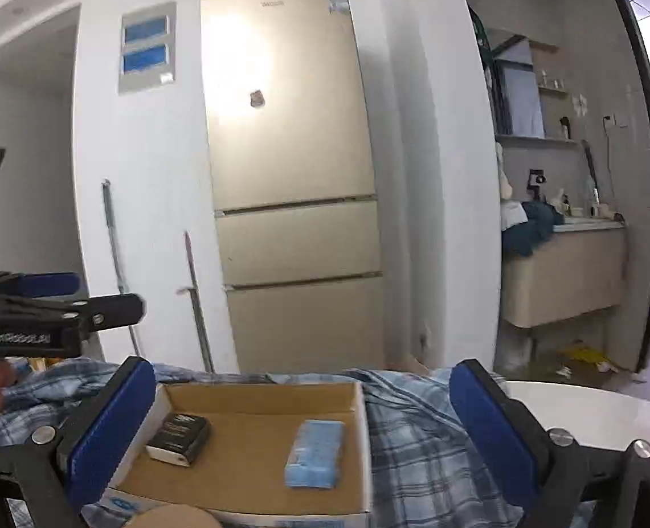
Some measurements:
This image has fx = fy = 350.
Quick one: the spot at pixel (403, 313) nearer the lens than the spot at pixel (113, 519)?
Nope
Which one is closer to the lens, the spot at pixel (490, 185) or the spot at pixel (182, 36), in this image?
The spot at pixel (490, 185)
How far is the spot at pixel (543, 71) beyond the spot at pixel (366, 201) as seen from the camera, in m?
0.38 m
Depth to the spot at pixel (339, 180), please. In m, please.
1.09 m
